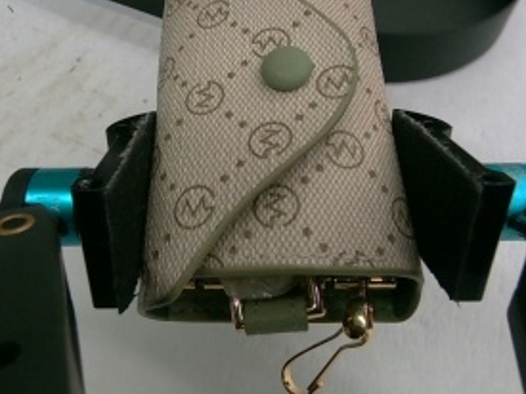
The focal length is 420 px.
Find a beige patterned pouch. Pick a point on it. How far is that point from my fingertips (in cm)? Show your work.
Where the fingertips would meet: pixel (273, 188), depth: about 11.2 cm
Beige patterned pouch: pixel (282, 232), depth: about 8.1 cm
Ahead = object depth - fingertip depth = 8.1 - 11.2 = -3.1 cm
Right of the fingertips: about -0.1 cm
Down from the fingertips: about 0.7 cm
Distance = sqrt(ahead^2 + right^2 + down^2) = sqrt((-3.1)^2 + (-0.1)^2 + 0.7^2) = 3.2 cm
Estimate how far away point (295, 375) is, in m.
0.130
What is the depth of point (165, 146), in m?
0.094
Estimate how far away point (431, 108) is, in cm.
18.8
